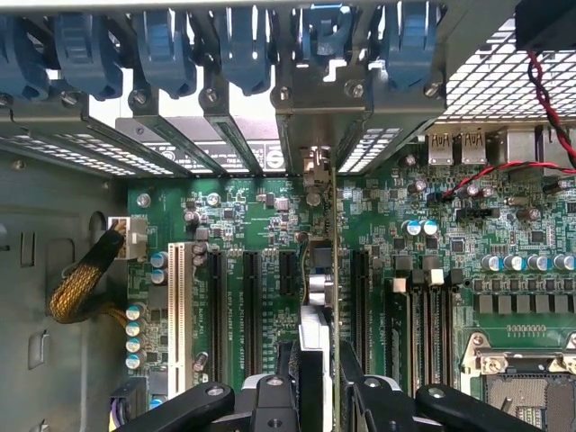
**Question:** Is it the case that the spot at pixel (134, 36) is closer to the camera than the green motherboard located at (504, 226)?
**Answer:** Yes

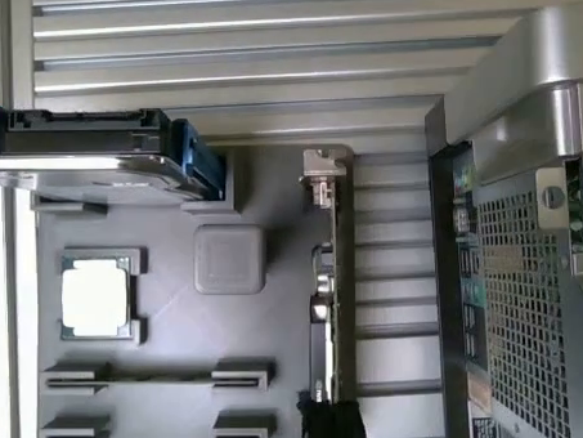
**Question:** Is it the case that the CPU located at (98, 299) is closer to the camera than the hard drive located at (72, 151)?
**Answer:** No

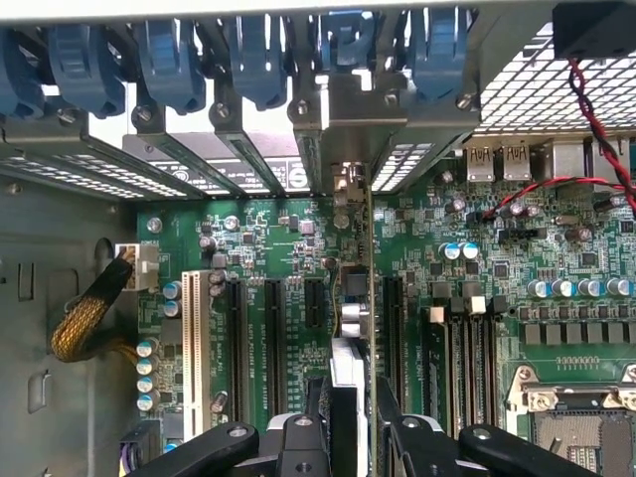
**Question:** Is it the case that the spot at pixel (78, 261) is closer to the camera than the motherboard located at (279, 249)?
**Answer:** Yes

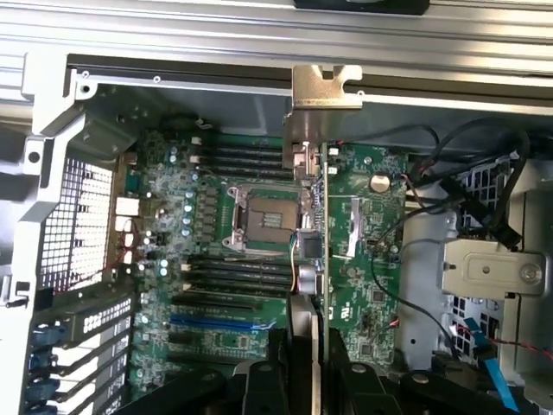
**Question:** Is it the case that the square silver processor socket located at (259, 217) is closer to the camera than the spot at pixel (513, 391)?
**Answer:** No

